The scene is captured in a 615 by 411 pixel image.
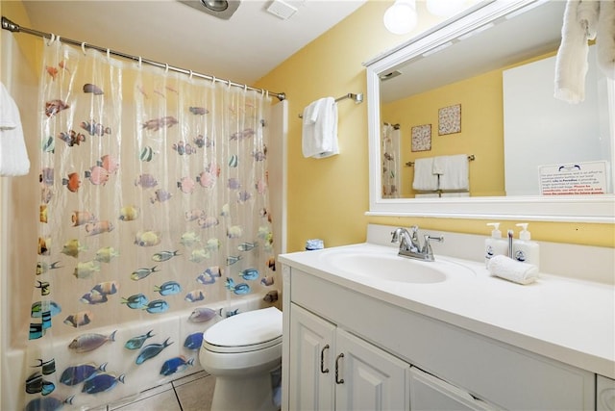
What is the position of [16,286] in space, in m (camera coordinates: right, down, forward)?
(-1.50, 0.42, 1.34)

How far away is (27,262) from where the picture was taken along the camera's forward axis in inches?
57.6

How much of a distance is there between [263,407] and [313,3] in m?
2.18

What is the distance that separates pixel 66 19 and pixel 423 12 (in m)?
2.03

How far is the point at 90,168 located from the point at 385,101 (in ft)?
5.27

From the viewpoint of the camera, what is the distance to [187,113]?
1.66 meters

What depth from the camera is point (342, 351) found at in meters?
0.81

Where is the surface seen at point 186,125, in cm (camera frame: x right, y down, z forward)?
(-77, -51, 166)

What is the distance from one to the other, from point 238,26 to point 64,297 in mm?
1834

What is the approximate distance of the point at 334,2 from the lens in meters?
1.44

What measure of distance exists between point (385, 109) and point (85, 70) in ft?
5.29

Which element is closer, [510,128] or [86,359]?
[510,128]

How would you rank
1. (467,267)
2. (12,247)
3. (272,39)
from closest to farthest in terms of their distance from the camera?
1. (467,267)
2. (12,247)
3. (272,39)

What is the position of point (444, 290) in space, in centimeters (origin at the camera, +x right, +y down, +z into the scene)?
(35, 22, 67)

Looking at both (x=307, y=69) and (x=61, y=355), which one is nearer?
(x=61, y=355)

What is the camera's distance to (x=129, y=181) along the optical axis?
4.91ft

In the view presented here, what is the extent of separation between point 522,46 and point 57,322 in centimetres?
241

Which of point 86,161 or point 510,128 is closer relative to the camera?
point 510,128

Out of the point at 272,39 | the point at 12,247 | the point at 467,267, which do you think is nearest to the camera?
the point at 467,267

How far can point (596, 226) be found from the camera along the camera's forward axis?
29.9 inches

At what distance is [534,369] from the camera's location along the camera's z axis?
45 cm

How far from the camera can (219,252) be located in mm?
1776

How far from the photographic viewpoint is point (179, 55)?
1.97 metres
